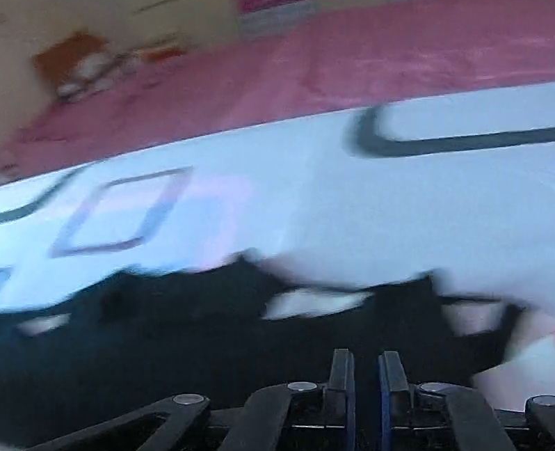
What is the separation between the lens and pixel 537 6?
1.257 metres

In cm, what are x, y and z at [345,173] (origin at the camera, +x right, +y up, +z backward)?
(4.7, 3.6, -35.9)

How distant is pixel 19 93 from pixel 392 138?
1698 millimetres

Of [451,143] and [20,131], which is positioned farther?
[20,131]

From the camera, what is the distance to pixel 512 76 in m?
0.922

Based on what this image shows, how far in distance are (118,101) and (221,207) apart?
4.984 ft

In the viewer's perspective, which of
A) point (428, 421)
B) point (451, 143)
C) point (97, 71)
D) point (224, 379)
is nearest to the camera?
point (428, 421)

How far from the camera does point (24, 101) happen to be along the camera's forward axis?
1685mm

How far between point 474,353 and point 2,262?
0.406m

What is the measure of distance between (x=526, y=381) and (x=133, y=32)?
8.580 ft

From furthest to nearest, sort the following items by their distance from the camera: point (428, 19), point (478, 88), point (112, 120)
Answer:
point (112, 120), point (428, 19), point (478, 88)

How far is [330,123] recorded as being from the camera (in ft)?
1.426

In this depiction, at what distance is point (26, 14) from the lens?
1.709m

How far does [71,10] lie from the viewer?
6.451 ft

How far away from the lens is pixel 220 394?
22.5 cm

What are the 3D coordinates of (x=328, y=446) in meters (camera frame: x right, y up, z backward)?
(0.008, -0.041, -0.090)

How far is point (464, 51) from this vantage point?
1095 millimetres

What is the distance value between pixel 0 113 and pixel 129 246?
1.526 m

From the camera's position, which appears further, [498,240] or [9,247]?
[9,247]

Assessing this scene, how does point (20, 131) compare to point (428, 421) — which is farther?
point (20, 131)

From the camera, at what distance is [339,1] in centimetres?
221.0

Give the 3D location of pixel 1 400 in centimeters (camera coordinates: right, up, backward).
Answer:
(-16.3, -9.7, -25.6)

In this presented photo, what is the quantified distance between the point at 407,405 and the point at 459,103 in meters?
0.361
